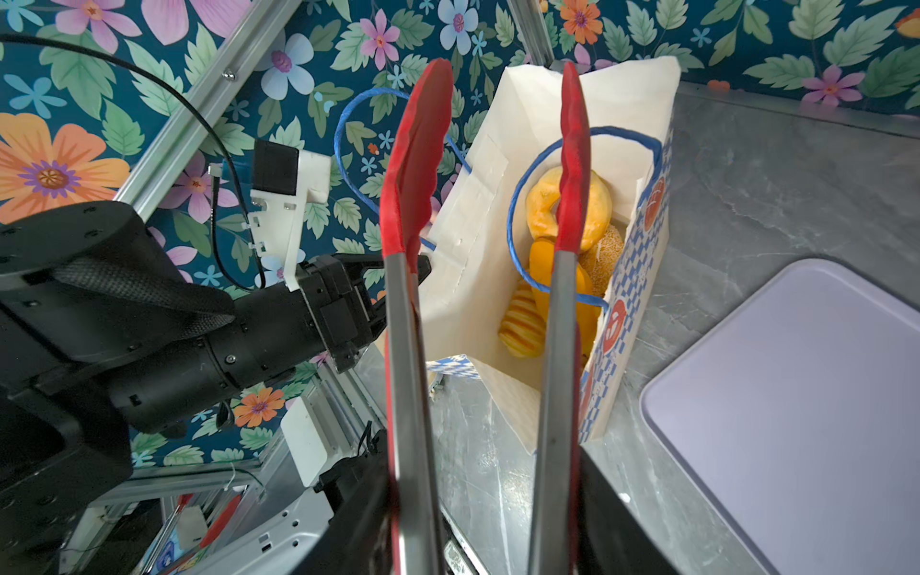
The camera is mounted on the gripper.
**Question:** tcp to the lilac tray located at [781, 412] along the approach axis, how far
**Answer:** About 18.2cm

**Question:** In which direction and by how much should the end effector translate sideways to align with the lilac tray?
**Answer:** 32.3cm right

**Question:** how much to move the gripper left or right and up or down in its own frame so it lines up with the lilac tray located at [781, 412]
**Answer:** 32.3cm right and 18.9cm down

